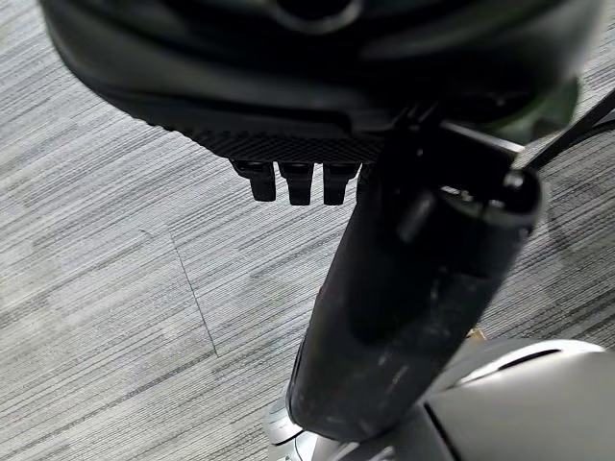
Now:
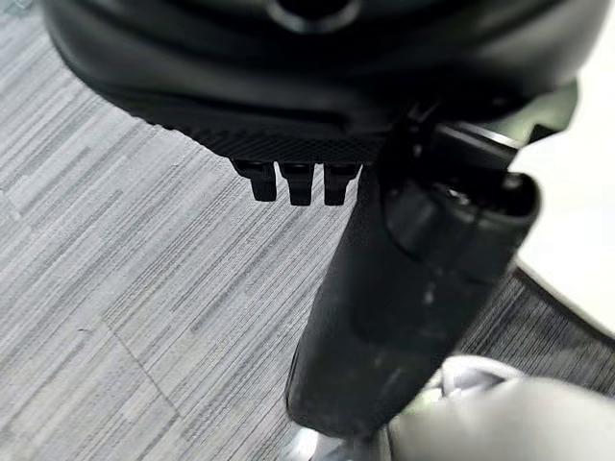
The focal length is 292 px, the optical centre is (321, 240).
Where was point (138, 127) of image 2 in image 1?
hidden
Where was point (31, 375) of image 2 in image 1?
[81, 254]
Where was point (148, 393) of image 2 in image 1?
[192, 319]
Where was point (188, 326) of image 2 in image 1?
[249, 271]
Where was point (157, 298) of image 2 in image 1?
[226, 230]
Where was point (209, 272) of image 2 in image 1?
[287, 226]
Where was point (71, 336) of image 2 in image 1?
[131, 233]
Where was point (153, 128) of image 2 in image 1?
hidden
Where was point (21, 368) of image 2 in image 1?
[73, 244]
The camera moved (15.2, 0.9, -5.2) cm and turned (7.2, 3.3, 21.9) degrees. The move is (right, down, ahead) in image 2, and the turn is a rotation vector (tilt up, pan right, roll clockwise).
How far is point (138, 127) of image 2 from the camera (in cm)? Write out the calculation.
Same point in image 1: hidden, so can't triangulate
Depth by eye ≈ 82.3 cm
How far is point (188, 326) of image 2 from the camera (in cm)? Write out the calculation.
Same point in image 1: (249, 271)
Lens distortion: small
Without the rotation = (249, 271) rotated by (-7.2, -3.3, -21.9) degrees = (254, 338)
Disparity in x = 254 − 188 = 66 px
Pixels from centre = 254 − 321 = -67 px
Depth = (focal length × move right − pixels from centre × move ahead) ÷ disparity = (292 × 15.2 − (-67) × (-5.2)) ÷ 66 = (4438.4 − 348.4) ÷ 66 = 4090 ÷ 66 = 62.0 cm
